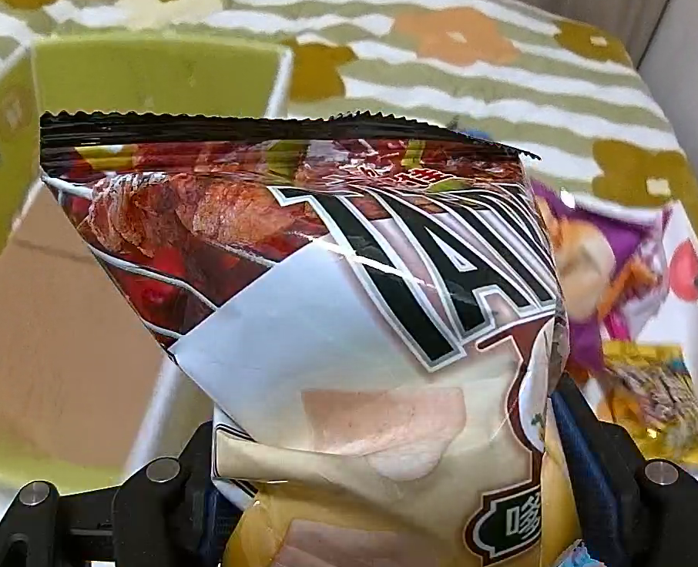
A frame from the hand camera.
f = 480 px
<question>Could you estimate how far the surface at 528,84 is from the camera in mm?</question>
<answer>The range from the camera to the surface at 528,84 is 861 millimeters.</answer>
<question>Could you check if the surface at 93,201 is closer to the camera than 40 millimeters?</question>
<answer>Nope</answer>
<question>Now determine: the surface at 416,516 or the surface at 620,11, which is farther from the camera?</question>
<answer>Comparing the surface at 620,11 and the surface at 416,516, the more distant object is the surface at 620,11.</answer>
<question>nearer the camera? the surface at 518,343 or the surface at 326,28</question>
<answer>Between the surface at 518,343 and the surface at 326,28, the lens is nearest to the surface at 518,343.</answer>
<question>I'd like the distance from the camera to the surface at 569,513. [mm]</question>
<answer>Seen from the camera, the surface at 569,513 lies at a depth of 73 millimeters.</answer>
